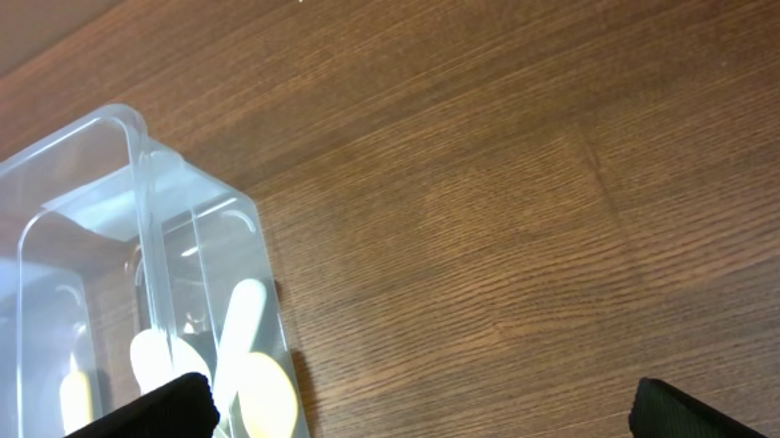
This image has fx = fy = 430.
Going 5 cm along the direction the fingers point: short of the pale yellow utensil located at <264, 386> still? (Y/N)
Y
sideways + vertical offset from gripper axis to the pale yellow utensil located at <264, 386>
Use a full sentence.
It's 8.7 cm left and 10.1 cm down in the gripper's frame.
